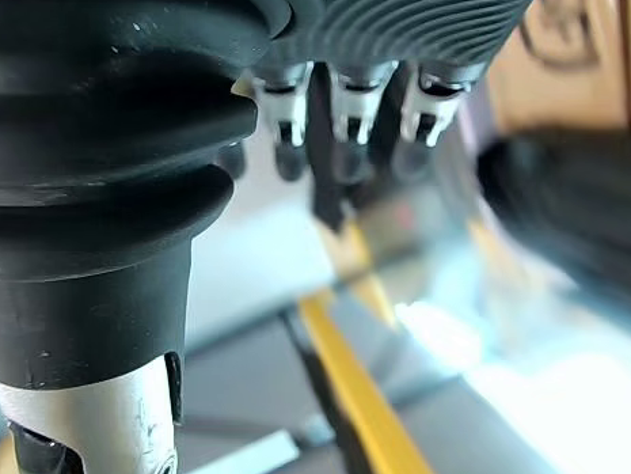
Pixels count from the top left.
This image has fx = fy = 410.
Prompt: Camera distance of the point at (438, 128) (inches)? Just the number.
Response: 6.8

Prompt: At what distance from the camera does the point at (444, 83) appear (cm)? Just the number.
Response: 14.5

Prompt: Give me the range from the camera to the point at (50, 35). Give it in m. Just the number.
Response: 0.043

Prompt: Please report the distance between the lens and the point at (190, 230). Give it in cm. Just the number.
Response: 7.0

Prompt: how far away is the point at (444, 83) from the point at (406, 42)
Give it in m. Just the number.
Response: 0.062

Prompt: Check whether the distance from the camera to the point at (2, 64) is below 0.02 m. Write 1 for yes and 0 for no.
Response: 0

